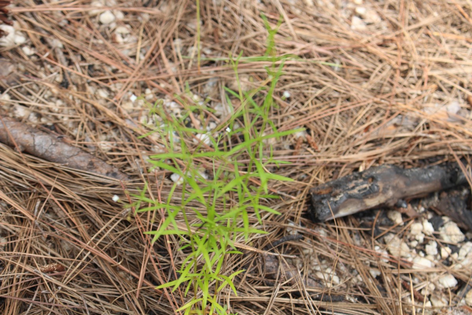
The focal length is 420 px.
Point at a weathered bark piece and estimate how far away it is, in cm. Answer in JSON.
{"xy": [380, 188], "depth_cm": 38.5}
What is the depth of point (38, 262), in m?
0.34
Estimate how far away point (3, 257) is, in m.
0.33
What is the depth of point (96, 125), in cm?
41.1
